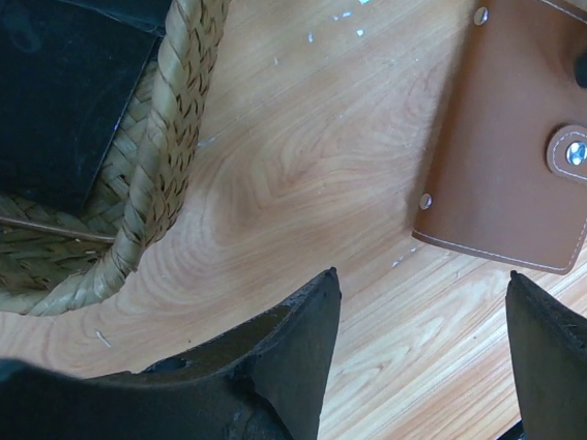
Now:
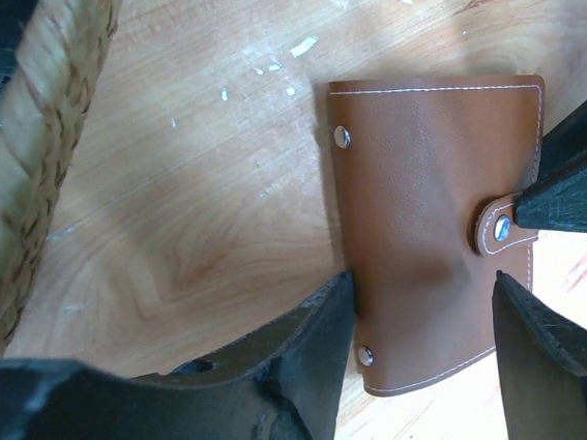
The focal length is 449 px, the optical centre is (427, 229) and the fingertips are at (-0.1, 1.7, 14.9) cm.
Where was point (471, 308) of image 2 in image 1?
[527, 212]
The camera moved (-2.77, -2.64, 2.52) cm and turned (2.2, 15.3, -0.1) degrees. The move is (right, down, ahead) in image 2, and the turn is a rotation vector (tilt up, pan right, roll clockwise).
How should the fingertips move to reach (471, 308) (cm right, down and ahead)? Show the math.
Match in image 1: (527, 212)
Lens distortion: small
With the camera's turn undone = (527, 212) rotated by (-2.2, -15.3, 0.1) degrees = (405, 230)
Parallax in y = 230 − 308 = -78 px
Pixels from centre = 230 − 229 = 1 px
Depth = (focal length × move down − pixels from centre × move ahead) / parallax = (449 × (-2.64) − 1 × 2.52) / (-78) = (-1185.36 − 2.52) / (-78) = -1187.88 / (-78) = 15.2 cm
Right of the camera = (x − centre x) × depth / focal length = (471 − 427) × 15.2 / 449 = 1.5 cm
Down from the camera = (y − centre y) × depth / focal length = (308 − 229) × 15.2 / 449 = 2.7 cm
From the fingertips = (right, down, depth) − fingertips = (1.5, 2.7, 15.2) − (-0.1, 1.7, 14.9) = (1.6, 1.0, 0.3) cm
Between the fingers? yes
